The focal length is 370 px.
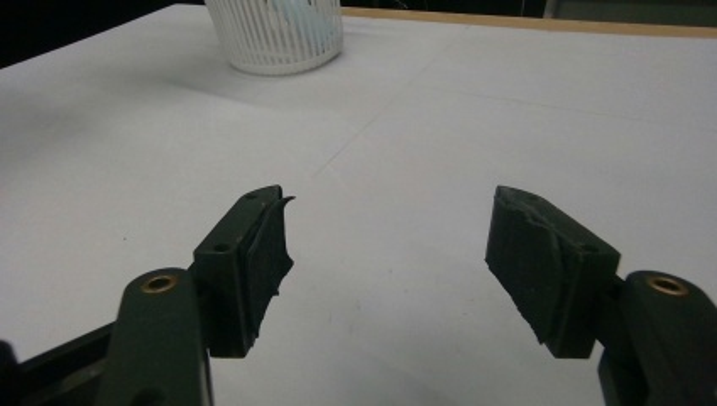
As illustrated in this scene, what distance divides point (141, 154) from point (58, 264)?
0.10 metres

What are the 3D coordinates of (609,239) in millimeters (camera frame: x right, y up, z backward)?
(118, -17, -172)

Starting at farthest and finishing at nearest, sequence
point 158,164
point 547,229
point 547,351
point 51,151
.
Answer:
1. point 51,151
2. point 158,164
3. point 547,351
4. point 547,229

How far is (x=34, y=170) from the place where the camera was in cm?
27.2

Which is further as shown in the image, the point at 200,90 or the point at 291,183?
the point at 200,90

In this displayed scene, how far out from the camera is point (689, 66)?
0.28 meters

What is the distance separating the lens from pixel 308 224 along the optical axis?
0.20 metres

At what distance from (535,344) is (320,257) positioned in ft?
0.33

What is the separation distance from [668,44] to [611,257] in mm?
346

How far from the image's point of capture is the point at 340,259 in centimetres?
17.9

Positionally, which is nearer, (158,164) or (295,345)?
(295,345)

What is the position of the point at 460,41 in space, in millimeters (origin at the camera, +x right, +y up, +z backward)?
(101, 158, -359)

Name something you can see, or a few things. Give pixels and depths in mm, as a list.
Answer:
- basket (276, 32): 311 mm

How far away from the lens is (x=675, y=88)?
25.7cm

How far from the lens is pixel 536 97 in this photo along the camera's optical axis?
0.883 feet

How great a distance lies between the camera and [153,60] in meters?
0.42

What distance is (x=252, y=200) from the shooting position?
9.1 centimetres

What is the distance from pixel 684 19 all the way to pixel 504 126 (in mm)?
1506
